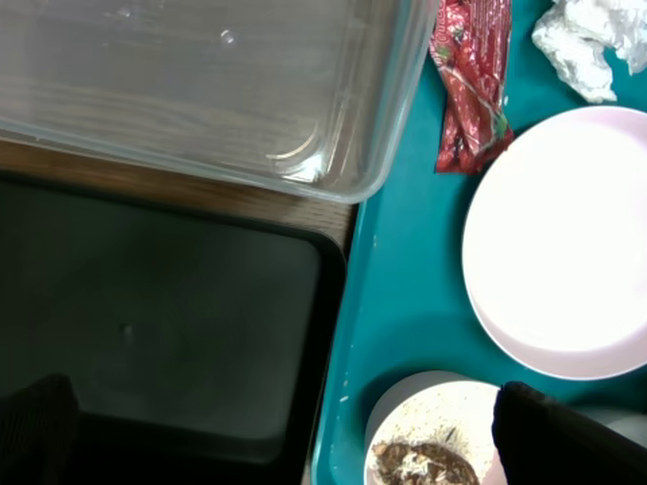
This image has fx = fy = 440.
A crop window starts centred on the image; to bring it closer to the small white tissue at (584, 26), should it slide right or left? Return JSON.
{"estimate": "right"}
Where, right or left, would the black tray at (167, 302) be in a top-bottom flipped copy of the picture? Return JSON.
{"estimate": "left"}
